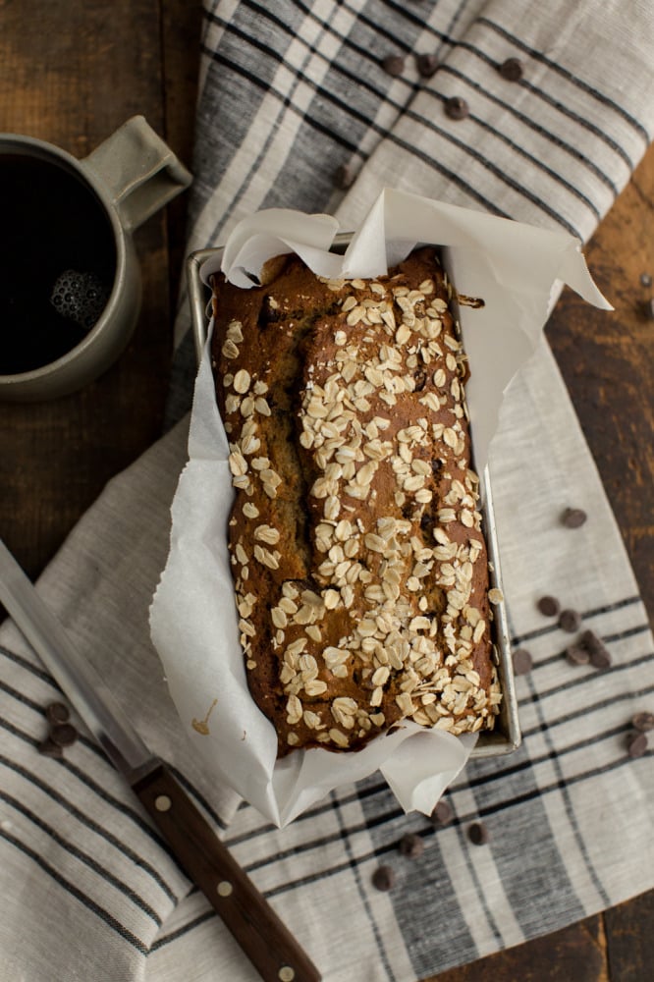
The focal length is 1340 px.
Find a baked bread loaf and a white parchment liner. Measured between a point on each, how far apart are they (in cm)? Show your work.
Baked bread loaf: pixel (353, 503), depth: about 55.6 cm
White parchment liner: pixel (209, 488), depth: about 56.5 cm
Gap across the image: about 6.1 cm
Depth gap = 56.5 - 55.6 = 0.9 cm
Total distance = sqrt(gap across the image^2 + depth gap^2) = sqrt(6.1^2 + 0.9^2) = 6.2 cm
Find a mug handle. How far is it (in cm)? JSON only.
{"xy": [137, 171], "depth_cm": 57.7}
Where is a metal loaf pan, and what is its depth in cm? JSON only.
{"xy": [501, 626], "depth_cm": 57.2}
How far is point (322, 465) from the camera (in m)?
0.555
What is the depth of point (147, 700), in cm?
63.4
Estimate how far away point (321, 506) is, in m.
0.555
